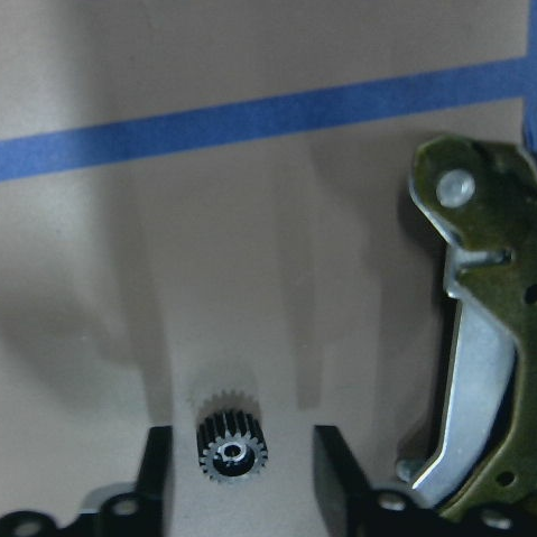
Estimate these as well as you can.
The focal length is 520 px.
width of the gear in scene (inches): 0.8
